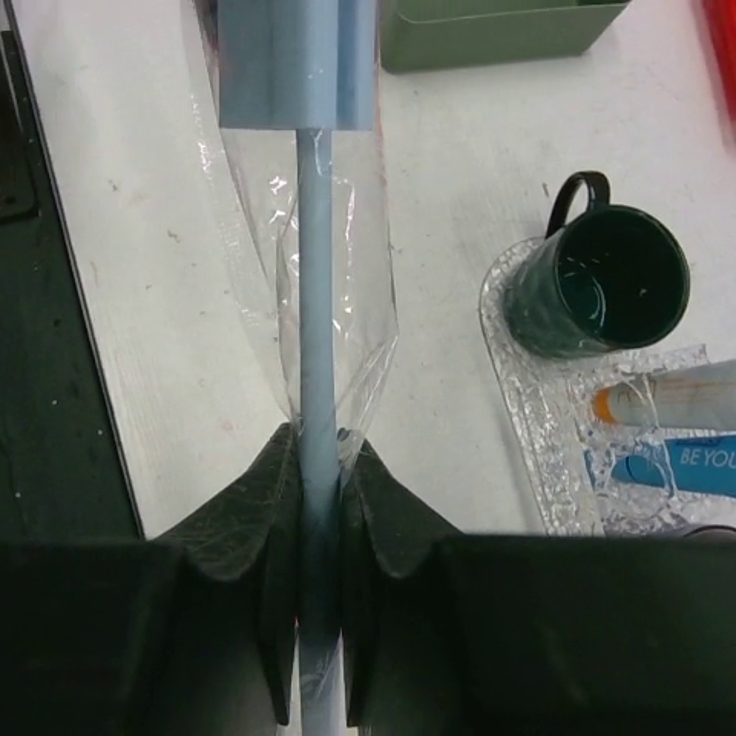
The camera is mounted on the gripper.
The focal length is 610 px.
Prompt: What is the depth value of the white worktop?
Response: I'd estimate 40.2 centimeters.

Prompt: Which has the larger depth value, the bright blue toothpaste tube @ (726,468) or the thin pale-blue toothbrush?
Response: Probably the bright blue toothpaste tube.

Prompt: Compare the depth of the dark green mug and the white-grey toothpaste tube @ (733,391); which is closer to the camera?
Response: The white-grey toothpaste tube is nearer the lens.

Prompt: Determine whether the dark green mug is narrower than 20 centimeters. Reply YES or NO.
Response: YES

